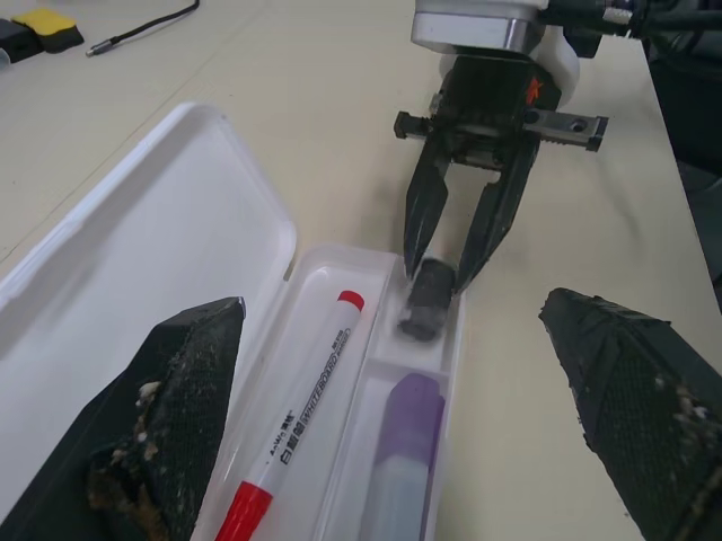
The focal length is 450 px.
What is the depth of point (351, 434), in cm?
19.2
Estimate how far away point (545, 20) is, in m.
0.16
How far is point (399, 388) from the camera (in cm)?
19.3
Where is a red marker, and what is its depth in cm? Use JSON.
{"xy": [260, 487], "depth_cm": 17.1}
